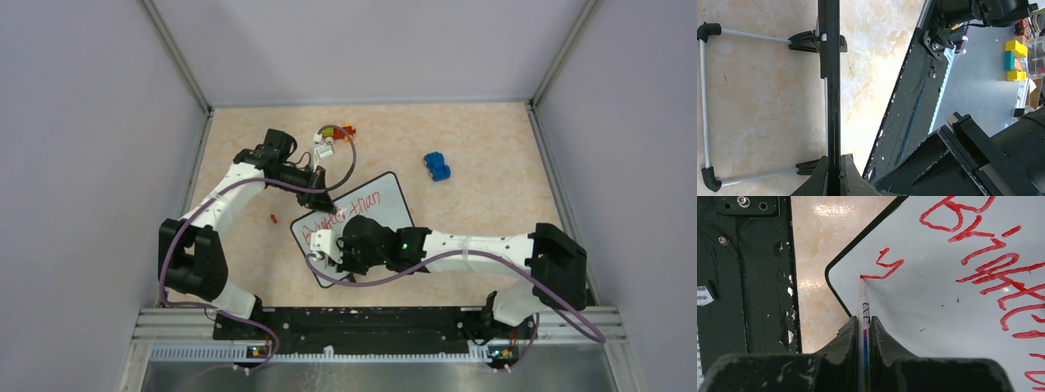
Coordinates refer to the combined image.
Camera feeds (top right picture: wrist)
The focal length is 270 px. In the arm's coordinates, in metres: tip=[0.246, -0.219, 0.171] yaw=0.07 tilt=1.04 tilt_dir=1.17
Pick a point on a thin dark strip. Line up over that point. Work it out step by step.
Thin dark strip: at (831, 72)
Where the gripper would land: (741, 147)
Error right in the image ≈ -0.024 m, after correcting for the viewing angle (in raw pixels, the point is right of the landing spot)
Error up in the image ≈ 0.043 m
Image right, in the arm's axes = (cos(yaw), sin(yaw)) = (cos(0.07), sin(0.07)) = (0.998, 0.070)
Image up, in the arm's axes = (-sin(yaw), cos(yaw)) = (-0.070, 0.998)
Move = error right × image right + error up × image up = -0.024 × (0.998, 0.070) + 0.043 × (-0.070, 0.998) = (-0.027, 0.041) m
Goal = tip + move = (0.246, -0.219) + (-0.027, 0.041) = (0.219, -0.178) m
Length of the move = √((-0.027)² + 0.041²) = 0.049 m
Lined up before the move (within 0.02 m)? 0.049 ≥ 0.02, so no
